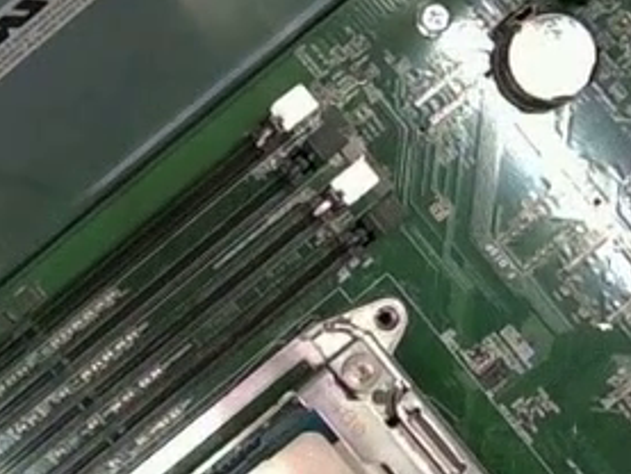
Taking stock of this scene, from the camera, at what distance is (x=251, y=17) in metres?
0.175

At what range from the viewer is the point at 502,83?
21.4 cm

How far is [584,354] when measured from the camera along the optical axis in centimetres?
21.4

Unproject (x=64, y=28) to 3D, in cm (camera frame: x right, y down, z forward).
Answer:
(-3.0, -2.5, 10.8)

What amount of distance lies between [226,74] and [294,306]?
55mm

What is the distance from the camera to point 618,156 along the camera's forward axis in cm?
21.6

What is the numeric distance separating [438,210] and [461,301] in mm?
22

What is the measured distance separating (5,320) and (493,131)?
12.2 cm

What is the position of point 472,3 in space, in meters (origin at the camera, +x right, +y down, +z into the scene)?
(0.036, -0.054, 0.215)

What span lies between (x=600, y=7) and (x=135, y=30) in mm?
129

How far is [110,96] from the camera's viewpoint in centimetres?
15.1

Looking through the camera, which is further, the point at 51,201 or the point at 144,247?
the point at 144,247

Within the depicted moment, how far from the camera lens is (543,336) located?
0.213m

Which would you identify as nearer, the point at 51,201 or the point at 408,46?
the point at 51,201

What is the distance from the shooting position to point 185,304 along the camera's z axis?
0.206 metres

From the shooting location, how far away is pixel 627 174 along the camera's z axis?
216mm

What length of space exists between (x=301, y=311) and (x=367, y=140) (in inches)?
1.68

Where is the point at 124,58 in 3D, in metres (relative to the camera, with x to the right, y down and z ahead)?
(-0.029, -0.027, 0.137)

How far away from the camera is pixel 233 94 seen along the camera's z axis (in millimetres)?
210

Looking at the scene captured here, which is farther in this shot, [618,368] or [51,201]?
[618,368]

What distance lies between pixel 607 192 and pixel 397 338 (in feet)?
0.195
